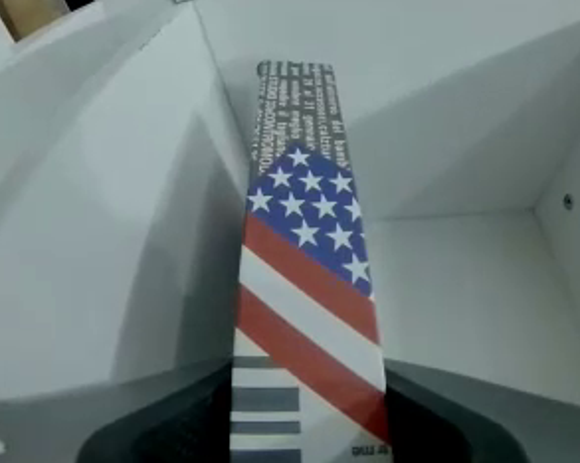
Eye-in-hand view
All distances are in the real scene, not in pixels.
The estimated distance from pixel (499,287) to pixel (450,101) is 18 cm.
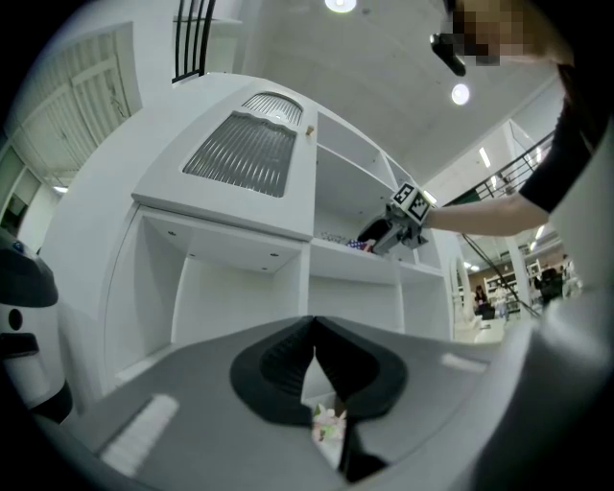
The estimated distance from pixel (248,221) to pixel (418,231) is 36 cm.
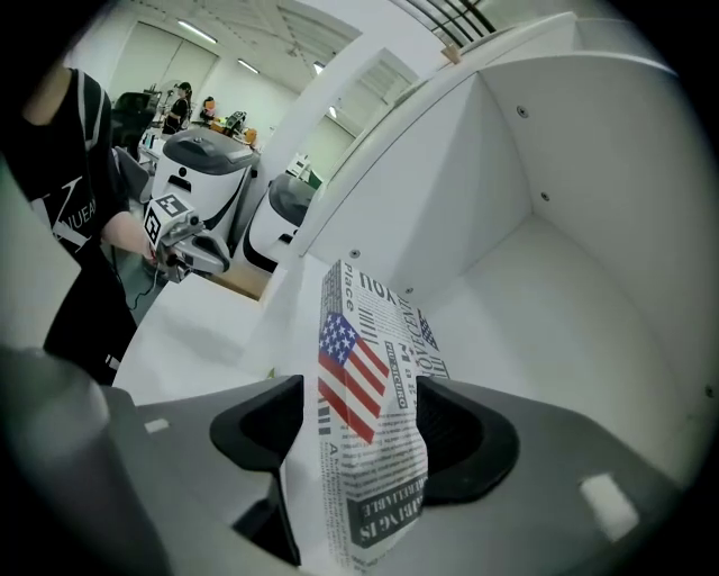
The estimated distance from pixel (285,219) to pixel (407,204) is 85 cm.
